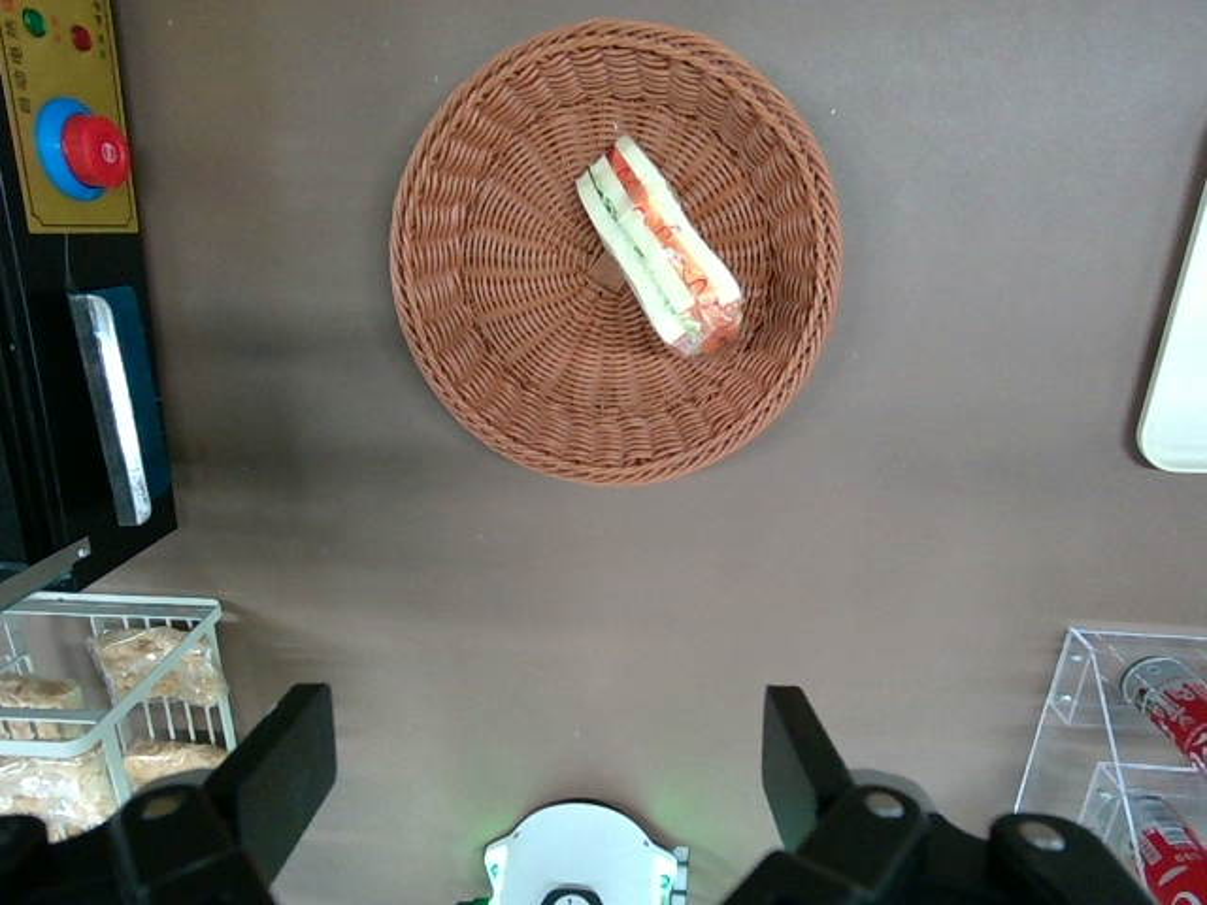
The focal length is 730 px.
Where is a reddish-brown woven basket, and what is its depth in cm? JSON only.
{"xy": [534, 344], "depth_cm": 53.9}
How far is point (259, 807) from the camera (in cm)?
11.7
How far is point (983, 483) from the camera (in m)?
0.569
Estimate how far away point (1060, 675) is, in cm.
62.0
